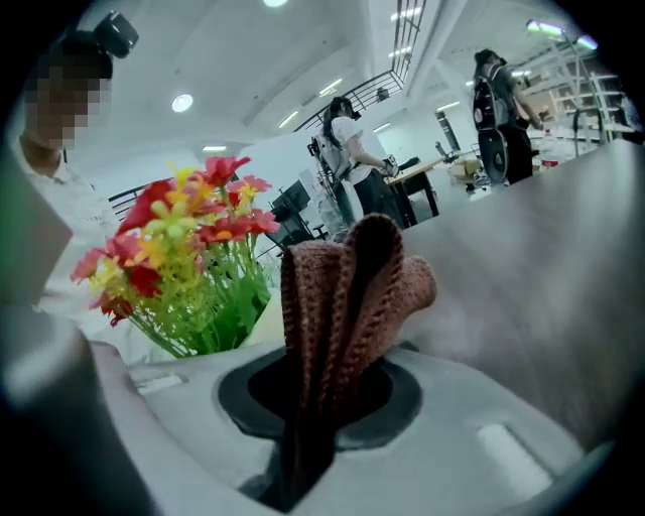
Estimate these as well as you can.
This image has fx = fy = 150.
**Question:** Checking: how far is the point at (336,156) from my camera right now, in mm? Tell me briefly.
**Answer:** Along the camera's viewing axis, the point at (336,156) is 938 millimetres out.

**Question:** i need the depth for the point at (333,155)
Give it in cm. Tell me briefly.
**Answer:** The estimated depth of the point at (333,155) from the camera is 93.8 centimetres.

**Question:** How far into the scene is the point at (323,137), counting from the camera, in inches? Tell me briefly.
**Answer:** Measured from the camera, the point at (323,137) is 36.1 inches away.

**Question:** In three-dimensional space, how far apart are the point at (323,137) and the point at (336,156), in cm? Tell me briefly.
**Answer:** Measured in 3D, the distance from the point at (323,137) to the point at (336,156) is 18.4 centimetres.

